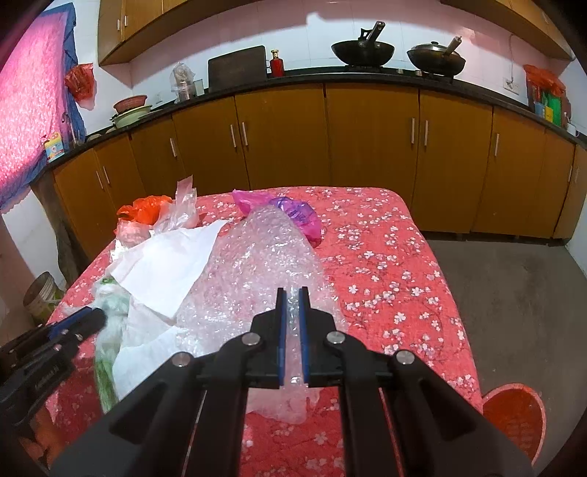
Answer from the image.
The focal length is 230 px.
distance from pixel column 352, row 357 to pixel column 452, row 121? (Unit: cm)

about 101.6 centimeters

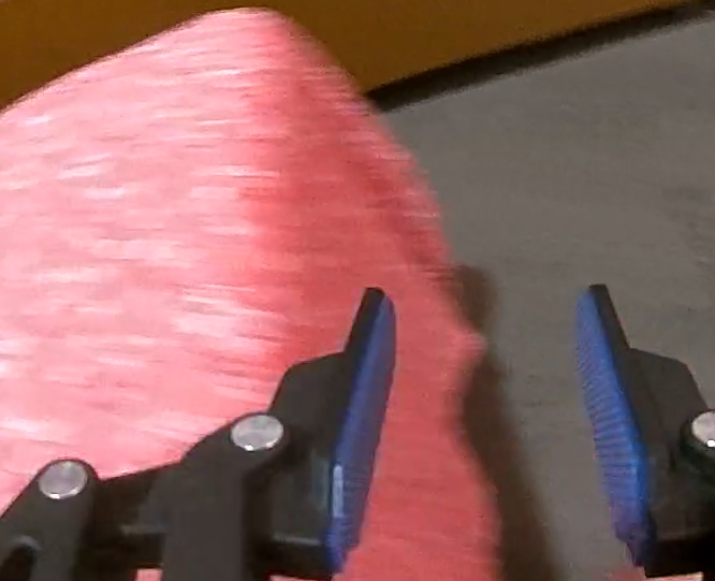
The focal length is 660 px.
distance from pixel column 348, row 231 to pixel column 499, row 105? (Unit: cm)

about 72.9 centimeters

